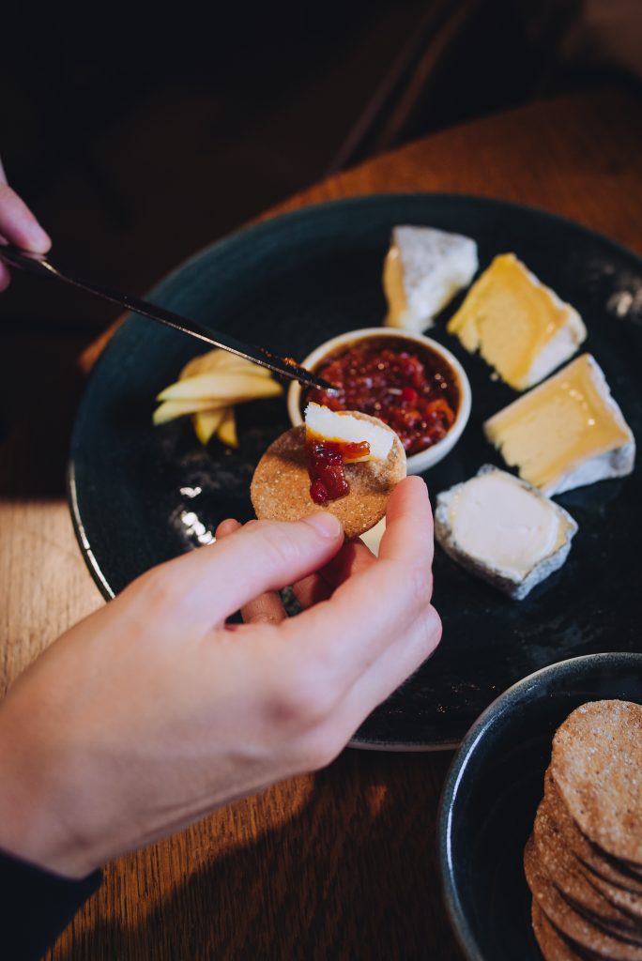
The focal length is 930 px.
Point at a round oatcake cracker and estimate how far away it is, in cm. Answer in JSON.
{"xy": [294, 483], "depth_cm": 34.4}
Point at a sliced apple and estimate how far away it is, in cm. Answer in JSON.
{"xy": [222, 388], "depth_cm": 41.6}
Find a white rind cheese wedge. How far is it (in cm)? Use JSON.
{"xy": [564, 431], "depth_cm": 39.7}
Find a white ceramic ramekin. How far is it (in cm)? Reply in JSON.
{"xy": [410, 338], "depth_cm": 43.2}
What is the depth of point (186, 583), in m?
0.253
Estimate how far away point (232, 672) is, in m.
0.245
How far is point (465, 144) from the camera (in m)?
0.509
